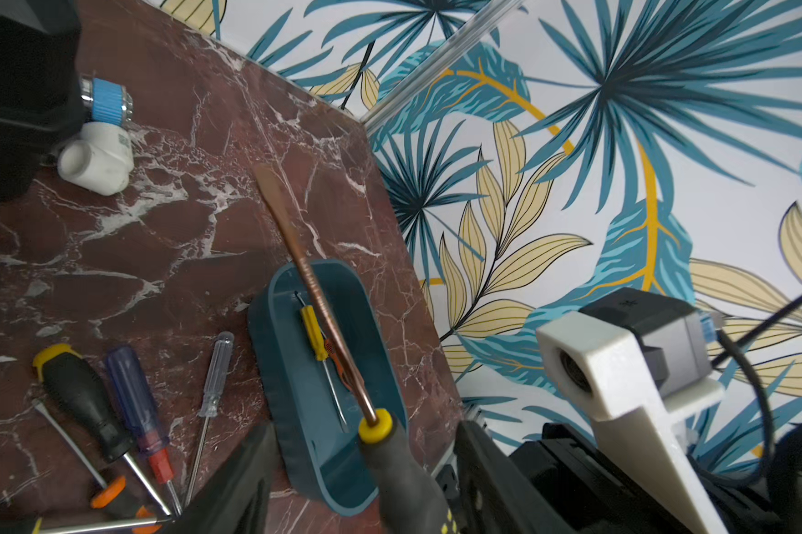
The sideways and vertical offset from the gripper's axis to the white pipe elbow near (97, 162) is 22.0 centimeters to the left and 4.3 centimeters up.
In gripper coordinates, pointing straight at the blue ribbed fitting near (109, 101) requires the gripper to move up.
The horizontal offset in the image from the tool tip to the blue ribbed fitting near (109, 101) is 23.7 centimeters to the left.
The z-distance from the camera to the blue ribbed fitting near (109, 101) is 28.4 centimeters.
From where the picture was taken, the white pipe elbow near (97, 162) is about 25.1 centimeters away.
